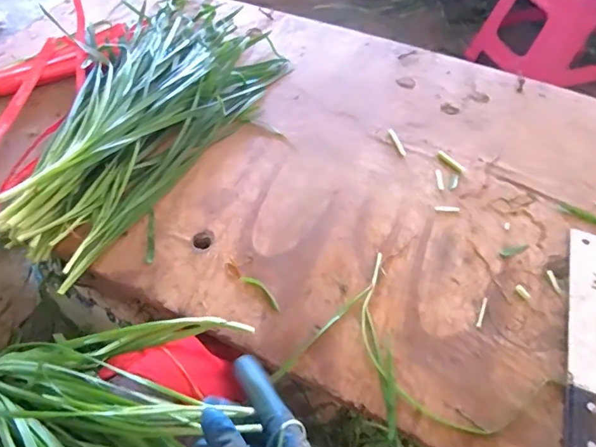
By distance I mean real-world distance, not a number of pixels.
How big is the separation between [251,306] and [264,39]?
41.9cm

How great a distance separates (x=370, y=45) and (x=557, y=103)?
0.253m

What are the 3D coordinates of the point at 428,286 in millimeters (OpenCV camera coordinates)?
(121, 61, 475)

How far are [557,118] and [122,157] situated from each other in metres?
0.539

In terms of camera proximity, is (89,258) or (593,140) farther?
(593,140)

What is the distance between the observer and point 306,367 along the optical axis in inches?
16.26

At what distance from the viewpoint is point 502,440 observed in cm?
39.9

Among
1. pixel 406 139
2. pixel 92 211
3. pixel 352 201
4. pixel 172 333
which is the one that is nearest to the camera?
pixel 172 333

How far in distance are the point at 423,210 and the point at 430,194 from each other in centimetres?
2.6

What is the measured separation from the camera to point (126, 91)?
521mm

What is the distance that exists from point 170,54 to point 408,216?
14.88 inches

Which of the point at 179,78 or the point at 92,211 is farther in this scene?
the point at 179,78

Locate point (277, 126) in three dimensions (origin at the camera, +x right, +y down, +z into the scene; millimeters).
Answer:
(-31, -121, 580)

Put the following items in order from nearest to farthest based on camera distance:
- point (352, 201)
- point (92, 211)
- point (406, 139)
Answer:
point (92, 211), point (352, 201), point (406, 139)

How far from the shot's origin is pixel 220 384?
403 mm

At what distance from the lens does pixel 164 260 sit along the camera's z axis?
454 millimetres

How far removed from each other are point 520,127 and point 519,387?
33.3 cm

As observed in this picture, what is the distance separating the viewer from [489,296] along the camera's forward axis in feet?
1.560

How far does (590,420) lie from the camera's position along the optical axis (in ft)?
1.342

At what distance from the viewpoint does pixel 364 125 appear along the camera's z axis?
597 millimetres

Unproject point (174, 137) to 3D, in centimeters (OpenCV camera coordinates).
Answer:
(-15.2, -10.3, 53.8)

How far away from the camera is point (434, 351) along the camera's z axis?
438mm

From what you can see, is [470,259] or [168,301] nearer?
[168,301]
